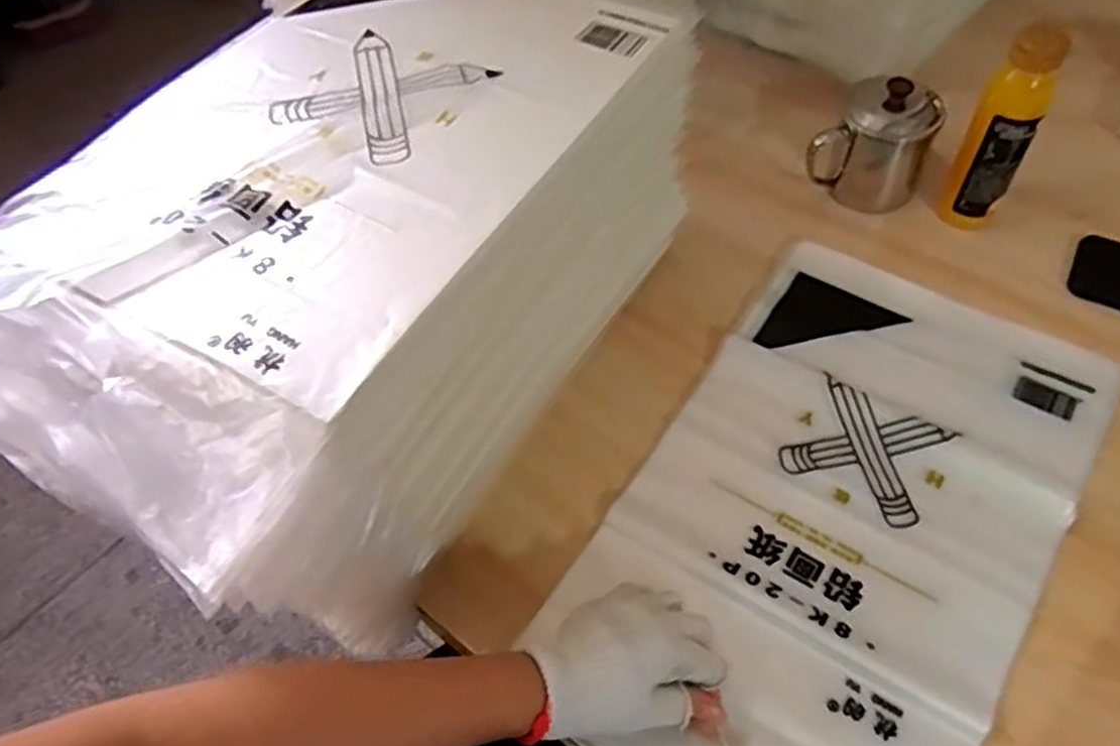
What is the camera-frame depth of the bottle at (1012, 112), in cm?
66.6
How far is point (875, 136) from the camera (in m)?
0.68
